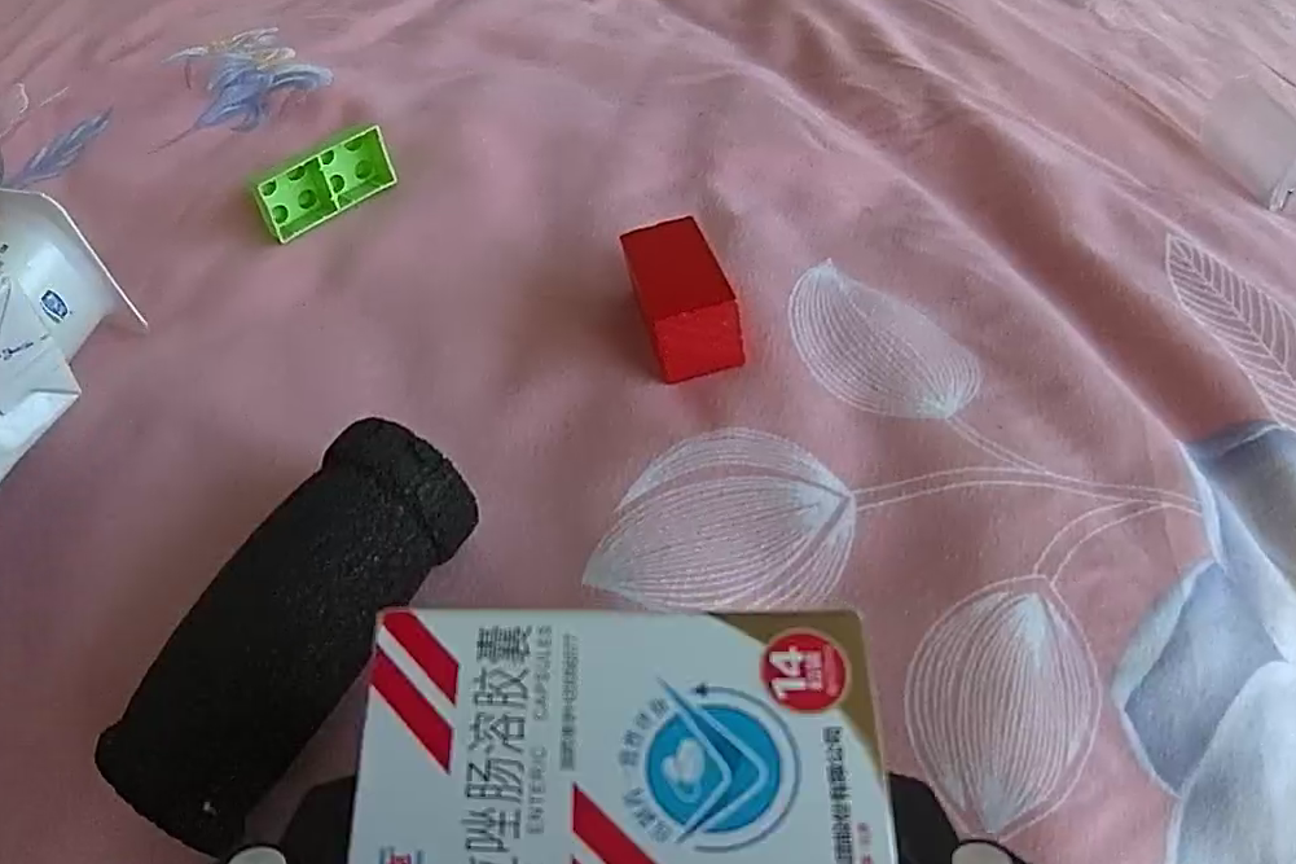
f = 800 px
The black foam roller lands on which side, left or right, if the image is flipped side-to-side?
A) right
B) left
A)
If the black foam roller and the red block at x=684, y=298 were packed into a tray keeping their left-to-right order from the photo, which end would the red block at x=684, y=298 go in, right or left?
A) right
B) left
A)
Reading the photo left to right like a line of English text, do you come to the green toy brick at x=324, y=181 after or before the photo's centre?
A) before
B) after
A)
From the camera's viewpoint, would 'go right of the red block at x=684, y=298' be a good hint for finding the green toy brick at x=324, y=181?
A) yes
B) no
B)
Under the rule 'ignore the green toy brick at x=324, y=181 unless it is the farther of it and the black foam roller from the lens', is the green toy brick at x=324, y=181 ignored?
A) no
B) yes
A)
